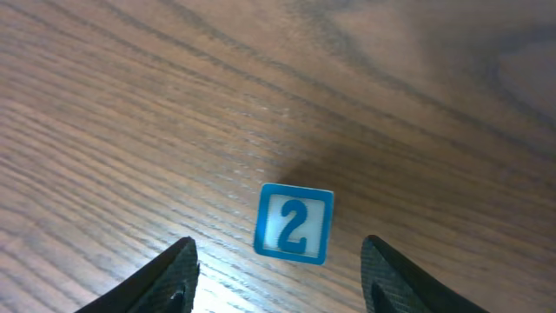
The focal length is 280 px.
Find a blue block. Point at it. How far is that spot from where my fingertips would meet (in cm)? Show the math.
Where the fingertips would meet: pixel (274, 258), depth ≈ 9.5 cm
Blue block: pixel (294, 221), depth ≈ 11.1 cm
Forward = object depth - fingertip depth = 11.1 - 9.5 = 1.6 cm
Right of the fingertips ≈ 0.8 cm
Down from the fingertips ≈ -0.9 cm
Distance = √(forward² + right² + down²) = √(1.6² + 0.8² + (-0.9)²) = 2.0 cm
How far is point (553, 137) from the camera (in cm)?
13.3
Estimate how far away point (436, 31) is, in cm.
14.6
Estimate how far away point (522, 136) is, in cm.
13.5
